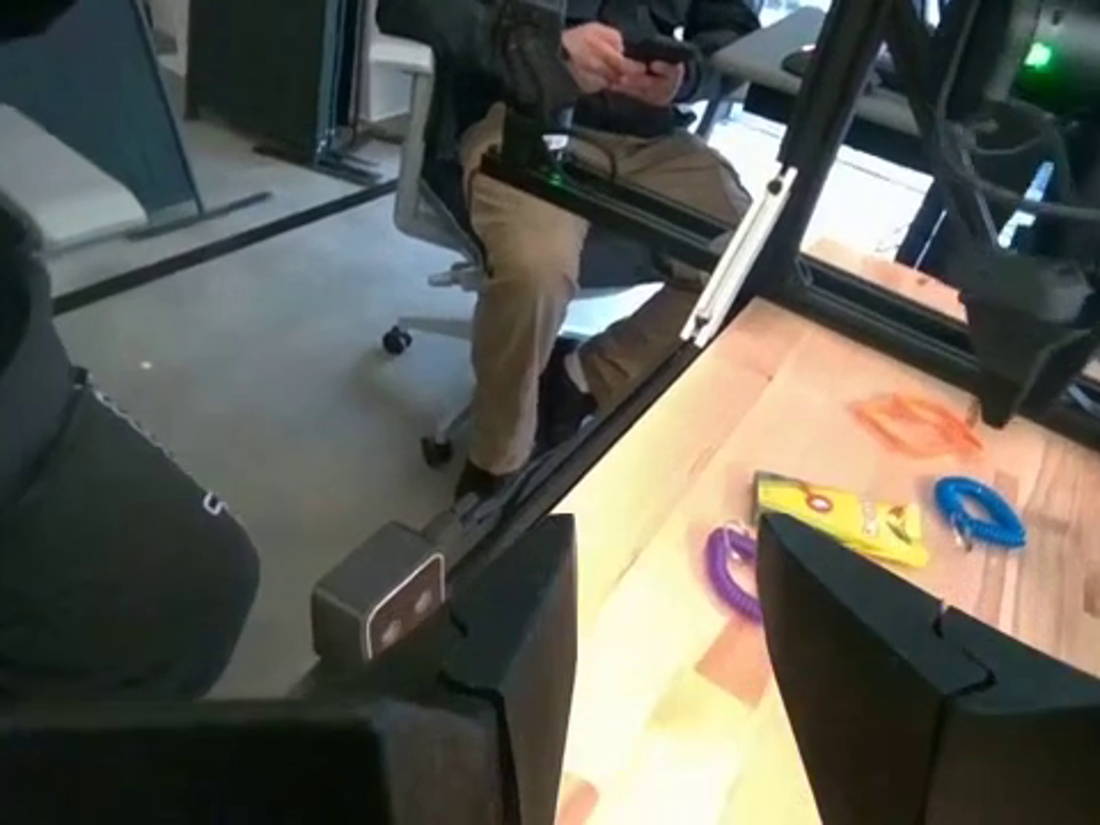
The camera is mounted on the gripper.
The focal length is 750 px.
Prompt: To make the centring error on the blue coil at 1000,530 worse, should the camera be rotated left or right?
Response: left

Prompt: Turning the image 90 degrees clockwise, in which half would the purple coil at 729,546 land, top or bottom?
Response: bottom

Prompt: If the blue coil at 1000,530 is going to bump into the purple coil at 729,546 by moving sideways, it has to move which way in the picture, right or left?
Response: left

